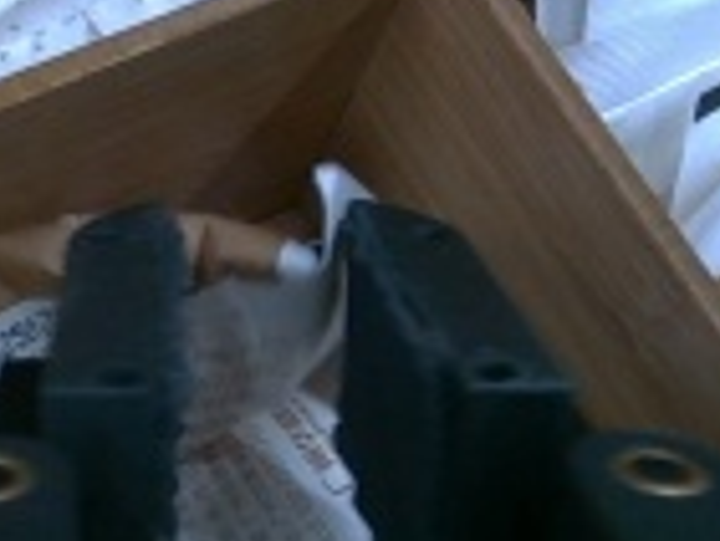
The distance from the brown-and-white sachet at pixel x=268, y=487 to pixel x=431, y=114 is 44 millimetres.
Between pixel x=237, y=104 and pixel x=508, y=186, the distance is 29 millimetres.
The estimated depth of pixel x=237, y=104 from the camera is 116 millimetres.
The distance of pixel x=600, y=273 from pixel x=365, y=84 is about 36 millimetres.
